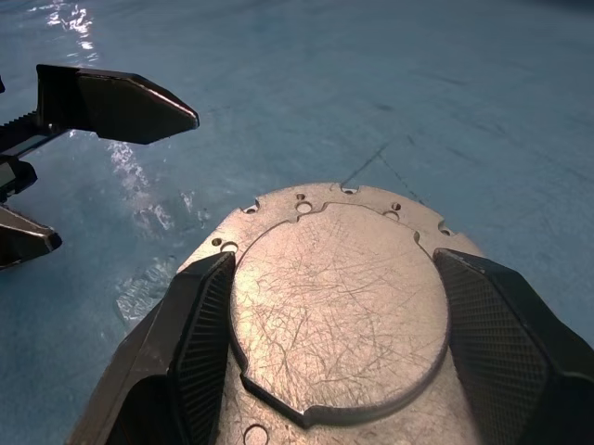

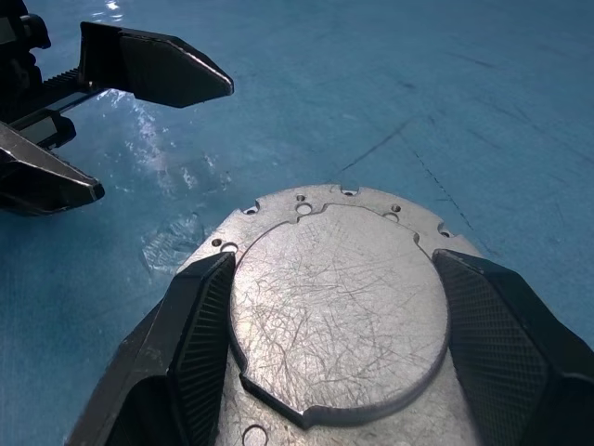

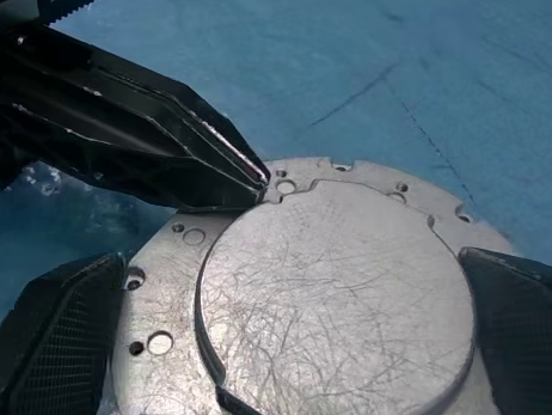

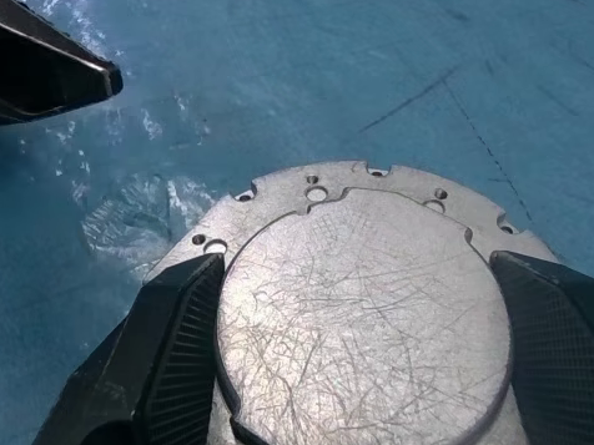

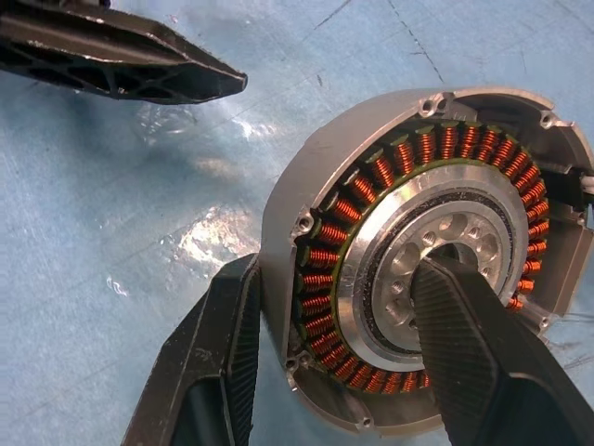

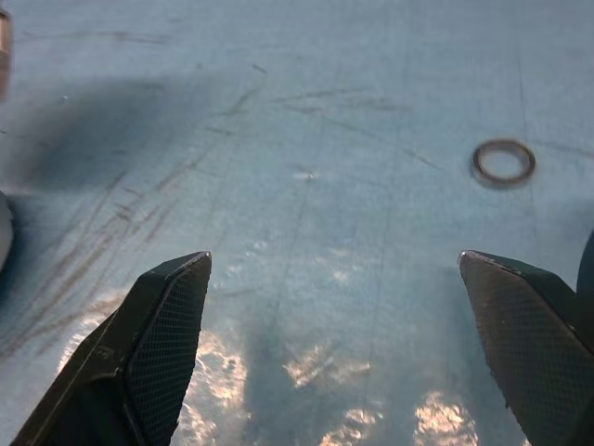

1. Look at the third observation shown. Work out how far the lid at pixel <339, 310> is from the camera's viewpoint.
3.5 inches
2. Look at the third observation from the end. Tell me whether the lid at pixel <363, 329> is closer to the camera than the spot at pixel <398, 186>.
yep
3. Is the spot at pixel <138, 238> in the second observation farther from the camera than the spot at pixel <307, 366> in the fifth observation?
yep
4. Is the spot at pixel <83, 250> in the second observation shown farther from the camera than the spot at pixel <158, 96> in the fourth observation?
nope
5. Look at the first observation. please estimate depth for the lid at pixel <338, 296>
3.7 inches
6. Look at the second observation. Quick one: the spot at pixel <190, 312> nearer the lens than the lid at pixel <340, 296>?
yep
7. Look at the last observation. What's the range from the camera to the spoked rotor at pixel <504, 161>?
5.6 inches
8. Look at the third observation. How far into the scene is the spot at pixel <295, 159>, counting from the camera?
4.7 inches
